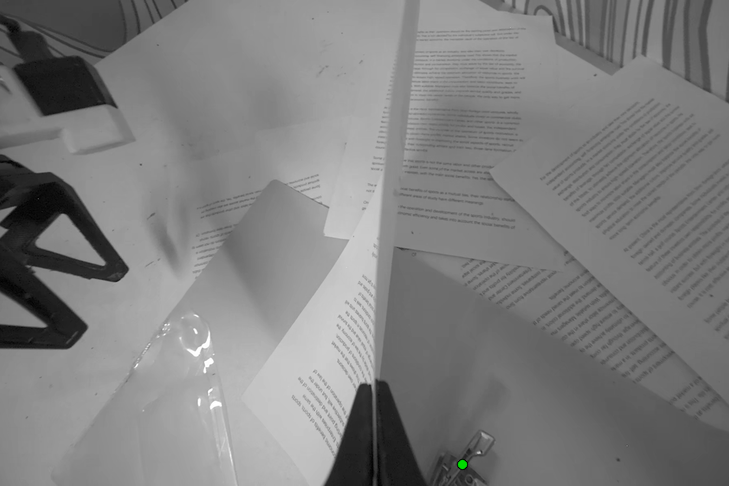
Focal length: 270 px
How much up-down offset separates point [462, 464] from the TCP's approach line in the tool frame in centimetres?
down 12.6 cm
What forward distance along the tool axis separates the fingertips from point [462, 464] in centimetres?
4.1 cm
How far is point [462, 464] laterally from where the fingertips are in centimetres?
right 6.5 cm
